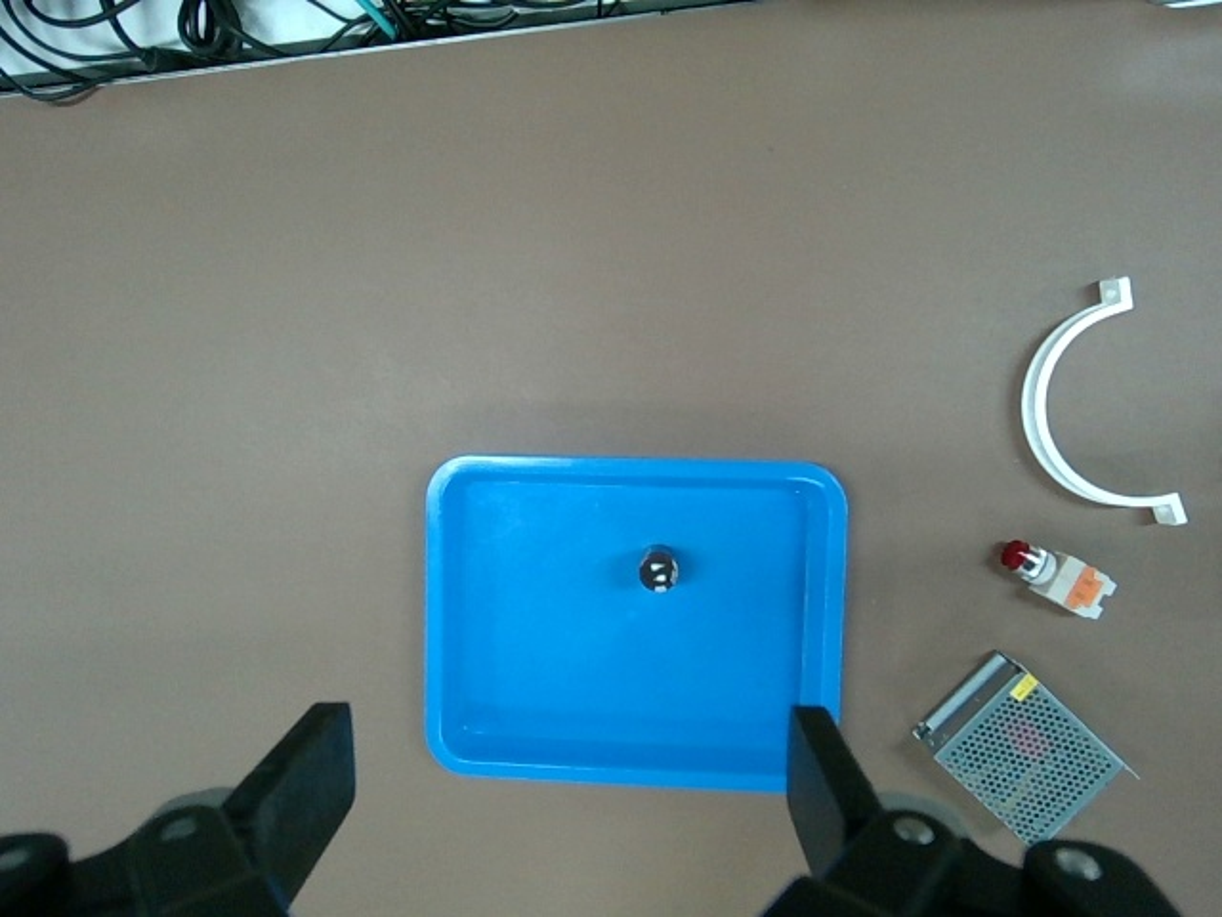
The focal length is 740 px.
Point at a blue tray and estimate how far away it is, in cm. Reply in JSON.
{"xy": [566, 673], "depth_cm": 62.4}
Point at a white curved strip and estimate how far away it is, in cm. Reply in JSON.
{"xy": [1114, 291], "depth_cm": 56.9}
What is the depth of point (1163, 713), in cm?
59.7
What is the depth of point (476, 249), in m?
0.615
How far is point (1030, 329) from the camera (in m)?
0.591
